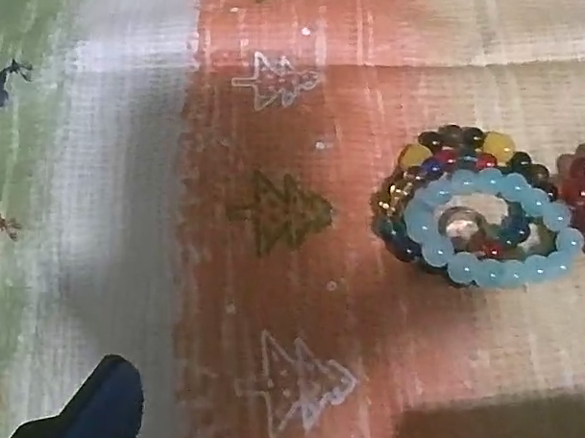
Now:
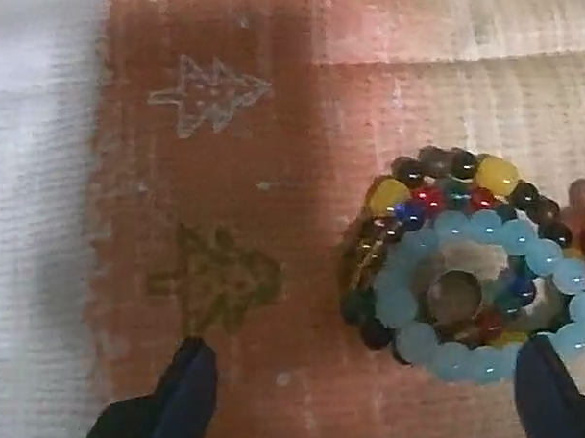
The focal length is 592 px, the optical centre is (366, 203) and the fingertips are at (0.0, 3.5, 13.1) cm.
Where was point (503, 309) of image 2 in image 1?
[504, 240]
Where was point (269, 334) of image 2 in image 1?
[321, 253]
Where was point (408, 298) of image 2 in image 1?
[430, 230]
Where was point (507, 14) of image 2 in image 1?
[508, 31]
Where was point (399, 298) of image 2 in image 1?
[423, 230]
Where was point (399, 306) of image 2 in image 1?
[423, 236]
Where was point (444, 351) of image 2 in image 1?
[457, 259]
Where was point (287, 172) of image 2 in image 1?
[338, 137]
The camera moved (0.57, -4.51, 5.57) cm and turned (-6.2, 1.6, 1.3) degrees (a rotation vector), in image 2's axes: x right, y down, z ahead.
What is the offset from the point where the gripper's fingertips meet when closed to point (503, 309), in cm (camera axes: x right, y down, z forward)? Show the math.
Same point in image 1: (504, 240)
Lens distortion: small
With the camera's turn undone = (504, 240) rotated by (6.2, -1.6, -1.3) degrees = (487, 173)
Disparity in y = 173 − 309 = -136 px
Pixels from centre = 173 − 203 = -30 px
Depth = (focal length × move down − pixels from centre × move ahead) ÷ disparity = (592 × (-4.51) − (-30) × 5.57) ÷ (-136) = (-2669.92 − (-167.1)) ÷ (-136) = -2502.82 ÷ (-136) = 18.4 cm
Right of the camera ≈ 4.4 cm
Down from the camera ≈ 3.4 cm
Offset = (right, down, depth) − fingertips = (4.4, 3.4, 18.4) − (0.0, 3.5, 13.1) = (4.4, -0.1, 5.3) cm
If I closed now, would that point be between the fingertips? no
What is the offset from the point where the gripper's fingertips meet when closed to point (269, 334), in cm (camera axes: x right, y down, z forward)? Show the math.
Same point in image 1: (321, 253)
Lens distortion: small
With the camera's turn undone = (321, 253) rotated by (6.2, -1.6, -1.3) degrees = (305, 190)
Disparity in y = 190 − 334 = -144 px
Pixels from centre = 190 − 203 = -13 px
Depth = (focal length × move down − pixels from centre × move ahead) ÷ disparity = (592 × (-4.51) − (-13) × 5.57) ÷ (-144) = (-2669.92 − (-72.41)) ÷ (-144) = -2597.51 ÷ (-144) = 18.0 cm
Right of the camera = (x − centre x) × depth ÷ focal length = (269 − 366) × 18.0 ÷ 592 = -2.9 cm
Down from the camera = (y − centre y) × depth ÷ focal length = (334 − 203) × 18.0 ÷ 592 = 4.0 cm
Offset = (right, down, depth) − fingertips = (-2.9, 4.0, 18.0) − (0.0, 3.5, 13.1) = (-2.9, 0.5, 4.9) cm
If I closed now, would that point be between the fingertips? no
